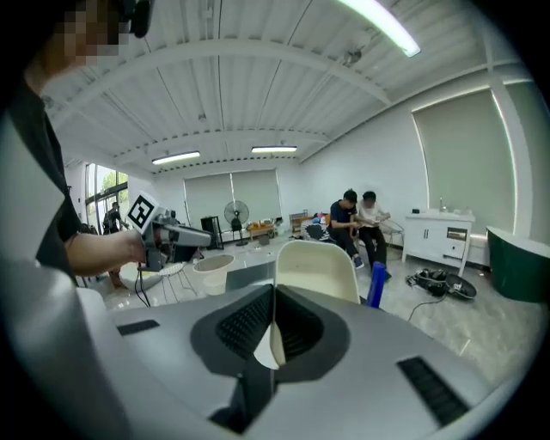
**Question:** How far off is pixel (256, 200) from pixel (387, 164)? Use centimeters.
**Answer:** 423.5 cm

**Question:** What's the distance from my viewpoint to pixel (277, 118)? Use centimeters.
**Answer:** 233.4 cm

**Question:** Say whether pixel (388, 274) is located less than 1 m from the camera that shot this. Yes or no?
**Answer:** No

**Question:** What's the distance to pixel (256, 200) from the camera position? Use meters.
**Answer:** 4.956 m

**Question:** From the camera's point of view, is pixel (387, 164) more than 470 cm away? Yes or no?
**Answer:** No

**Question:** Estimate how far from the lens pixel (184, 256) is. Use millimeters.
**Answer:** 289 mm

